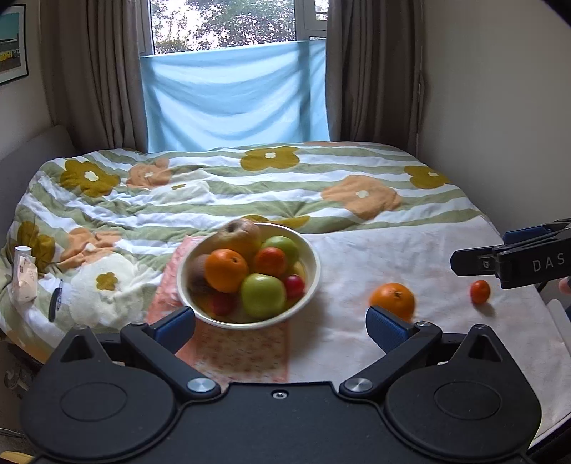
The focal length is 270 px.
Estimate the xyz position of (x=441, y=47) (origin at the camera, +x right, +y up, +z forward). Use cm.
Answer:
(82.3, 102.4, 86.4)

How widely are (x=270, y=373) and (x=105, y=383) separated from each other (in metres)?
0.25

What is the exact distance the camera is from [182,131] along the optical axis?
4.787 feet

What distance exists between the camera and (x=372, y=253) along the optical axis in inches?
16.22

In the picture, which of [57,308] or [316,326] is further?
[57,308]

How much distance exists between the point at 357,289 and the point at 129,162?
1.36 metres

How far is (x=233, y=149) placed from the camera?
1247 mm

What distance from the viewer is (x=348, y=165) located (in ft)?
3.55

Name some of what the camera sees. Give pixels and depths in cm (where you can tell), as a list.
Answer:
- small tangerine (479, 292): 30.7 cm
- cream bowl (311, 282): 34.8 cm
- pink patterned cloth (243, 353): 29.3 cm
- small white packet (25, 275)
- loose orange (393, 300): 28.8 cm
- dark pen (55, 302): 56.4 cm

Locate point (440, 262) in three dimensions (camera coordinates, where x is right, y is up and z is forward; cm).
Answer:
(27.1, -2.3, 39.0)

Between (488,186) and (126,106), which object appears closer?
(488,186)

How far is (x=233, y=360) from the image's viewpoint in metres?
0.29

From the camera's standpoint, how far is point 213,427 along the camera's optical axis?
4.7 centimetres

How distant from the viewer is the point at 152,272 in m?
0.67

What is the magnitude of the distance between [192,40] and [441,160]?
1.55 meters

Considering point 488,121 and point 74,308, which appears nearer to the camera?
point 74,308

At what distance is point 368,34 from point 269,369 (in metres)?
1.55

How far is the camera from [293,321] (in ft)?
1.07
